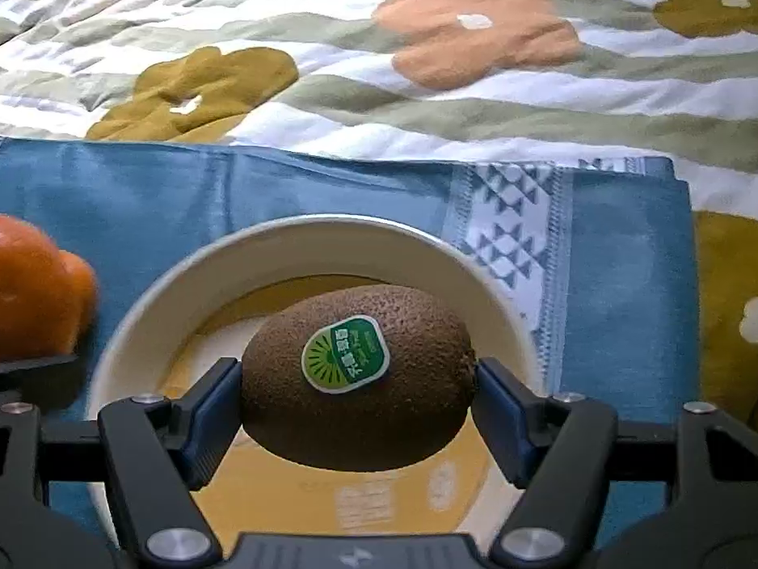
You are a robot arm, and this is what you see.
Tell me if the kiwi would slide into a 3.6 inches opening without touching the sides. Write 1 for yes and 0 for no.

1

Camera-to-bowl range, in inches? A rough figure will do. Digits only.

11

